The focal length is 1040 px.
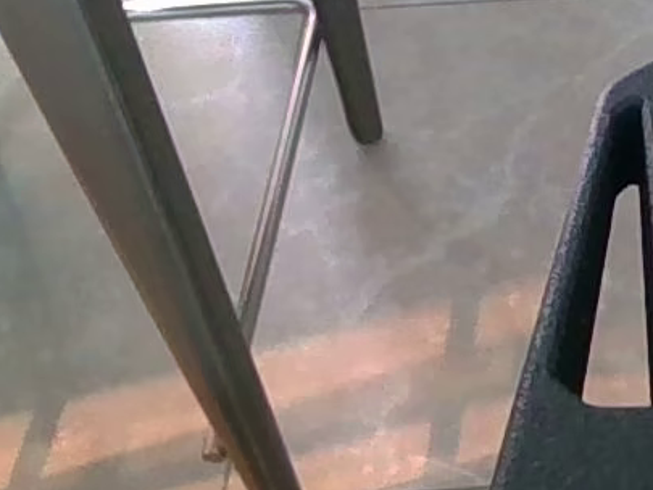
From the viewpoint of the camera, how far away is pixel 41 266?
1.02 metres

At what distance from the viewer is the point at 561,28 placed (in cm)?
110.6

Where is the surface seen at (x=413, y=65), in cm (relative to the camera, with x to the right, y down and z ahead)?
(9.2, -19.1, 110.8)

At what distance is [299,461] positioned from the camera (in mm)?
836

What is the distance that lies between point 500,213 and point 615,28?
11.56 inches

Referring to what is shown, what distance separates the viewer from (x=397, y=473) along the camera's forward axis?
0.81 metres

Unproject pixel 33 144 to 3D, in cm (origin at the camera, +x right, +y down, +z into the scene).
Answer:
(-28.2, -10.4, 113.1)

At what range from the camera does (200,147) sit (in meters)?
1.09

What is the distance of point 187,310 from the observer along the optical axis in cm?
58.4

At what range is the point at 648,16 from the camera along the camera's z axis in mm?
1093

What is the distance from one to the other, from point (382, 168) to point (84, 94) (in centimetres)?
56.2

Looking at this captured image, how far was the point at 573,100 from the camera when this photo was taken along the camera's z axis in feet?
3.38

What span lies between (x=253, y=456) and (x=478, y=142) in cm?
43.9

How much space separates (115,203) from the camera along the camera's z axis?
528 mm

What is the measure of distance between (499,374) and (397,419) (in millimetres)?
88

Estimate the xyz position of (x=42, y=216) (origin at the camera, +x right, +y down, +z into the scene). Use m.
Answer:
(-0.252, -0.030, 1.056)

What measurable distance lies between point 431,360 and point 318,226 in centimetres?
18.7

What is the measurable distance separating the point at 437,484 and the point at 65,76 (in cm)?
45.3
